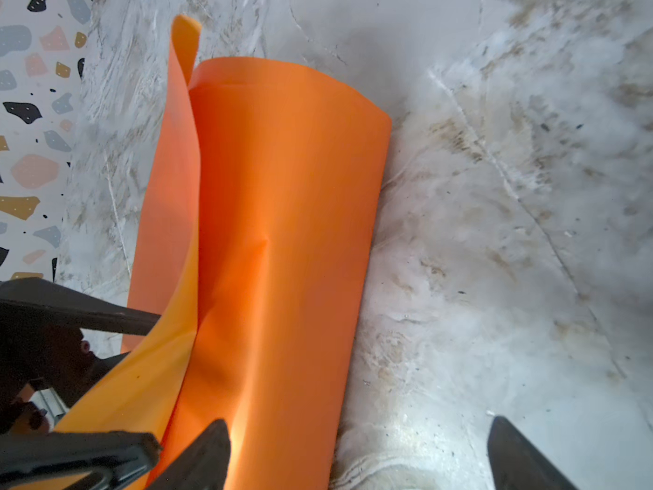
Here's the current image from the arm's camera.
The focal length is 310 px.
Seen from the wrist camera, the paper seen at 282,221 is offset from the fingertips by 34 millimeters left.
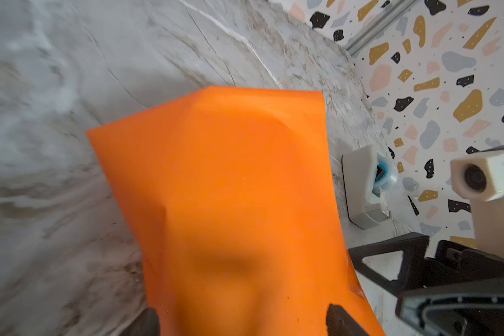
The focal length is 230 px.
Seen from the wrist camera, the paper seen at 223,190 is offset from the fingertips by 12 millimeters left.
